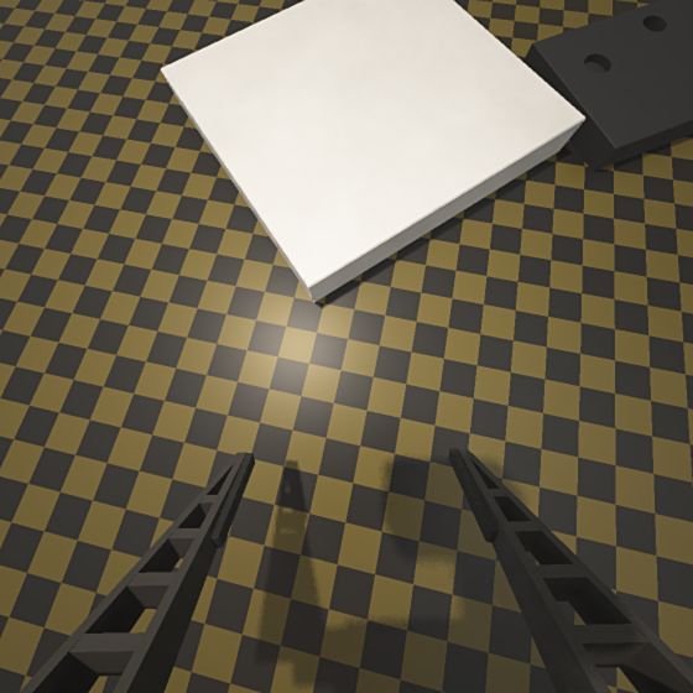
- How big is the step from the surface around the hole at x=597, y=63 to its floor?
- 0.4 cm
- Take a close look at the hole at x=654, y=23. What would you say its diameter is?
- 1.5 cm
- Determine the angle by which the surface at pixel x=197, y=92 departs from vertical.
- 90 deg
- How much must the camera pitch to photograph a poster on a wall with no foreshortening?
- 78 deg
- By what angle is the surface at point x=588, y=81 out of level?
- 0 deg
